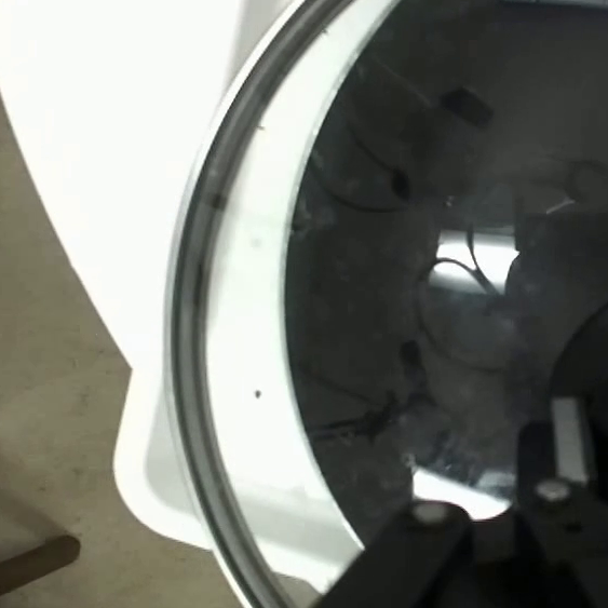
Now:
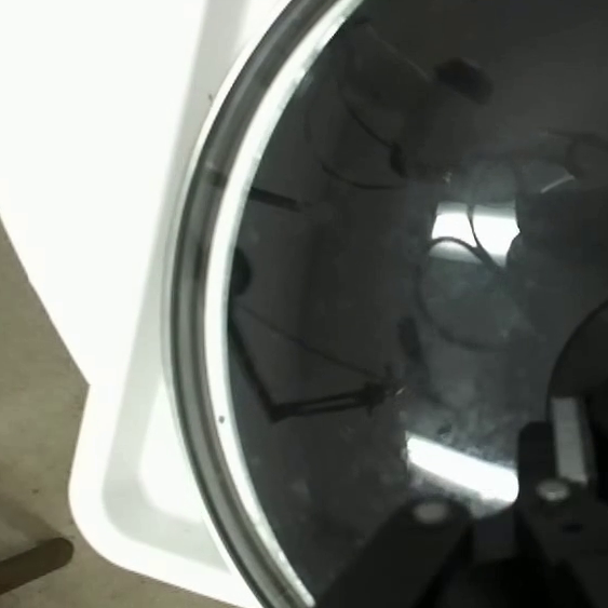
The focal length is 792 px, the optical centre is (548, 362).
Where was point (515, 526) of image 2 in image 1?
on the gripper
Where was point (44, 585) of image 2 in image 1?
[52, 583]
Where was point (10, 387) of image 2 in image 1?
[15, 386]
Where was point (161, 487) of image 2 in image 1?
hidden
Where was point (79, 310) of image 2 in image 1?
[118, 292]
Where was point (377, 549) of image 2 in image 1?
on the gripper
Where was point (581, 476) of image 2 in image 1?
on the gripper
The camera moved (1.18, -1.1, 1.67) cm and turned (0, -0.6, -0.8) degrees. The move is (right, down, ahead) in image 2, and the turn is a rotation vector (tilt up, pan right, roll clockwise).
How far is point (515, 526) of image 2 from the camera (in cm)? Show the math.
In image 1: it moves with the camera, so can't triangulate
Depth by eye ≈ 12.6 cm
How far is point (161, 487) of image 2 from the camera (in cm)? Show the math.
In image 1: hidden, so can't triangulate
Depth by eye ≈ 33.5 cm
